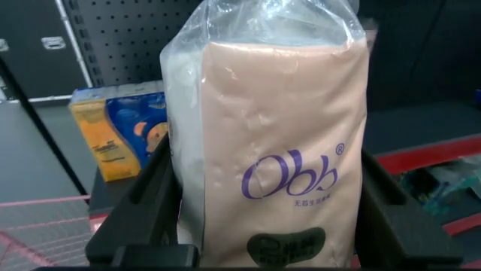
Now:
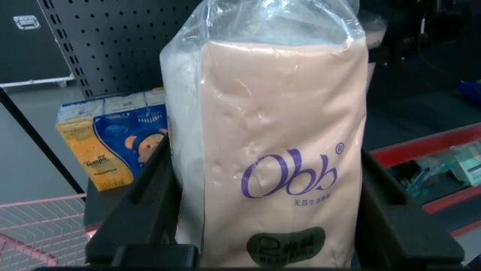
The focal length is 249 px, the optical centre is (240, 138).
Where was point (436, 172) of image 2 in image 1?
[455, 188]
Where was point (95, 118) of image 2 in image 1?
[107, 100]
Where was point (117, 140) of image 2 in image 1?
[127, 125]
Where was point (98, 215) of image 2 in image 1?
[103, 204]
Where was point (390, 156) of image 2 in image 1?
[405, 160]
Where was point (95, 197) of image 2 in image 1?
[101, 189]
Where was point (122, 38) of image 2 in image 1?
[139, 40]
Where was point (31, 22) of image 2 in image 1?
[58, 42]
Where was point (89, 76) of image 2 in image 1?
[104, 74]
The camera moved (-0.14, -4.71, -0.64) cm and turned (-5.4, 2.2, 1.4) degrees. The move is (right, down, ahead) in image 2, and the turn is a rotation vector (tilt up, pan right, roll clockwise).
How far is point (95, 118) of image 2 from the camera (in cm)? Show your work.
Same point in image 1: (107, 100)
Lens distortion: small
Without the rotation = (107, 100) rotated by (5.4, -2.2, -1.4) degrees = (91, 78)
Shift in y = 78 - 118 = -40 px
Pixels from centre = 78 - 138 = -60 px
Depth = (focal length * move down - pixels from centre * move ahead) / shift = (249 * (-4.71) - (-60) * (-0.64)) / (-40) = (-1172.79 - 38.4) / (-40) = -1211.19 / (-40) = 30.3 cm
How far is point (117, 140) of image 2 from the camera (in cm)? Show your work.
Same point in image 1: (127, 125)
Lens distortion: small
Without the rotation = (127, 125) rotated by (5.4, -2.2, -1.4) degrees = (114, 104)
Shift in y = 104 - 140 = -36 px
Pixels from centre = 104 - 138 = -34 px
Depth = (focal length * move down - pixels from centre * move ahead) / shift = (249 * (-4.71) - (-34) * (-0.64)) / (-36) = (-1172.79 - 21.76) / (-36) = -1194.55 / (-36) = 33.2 cm
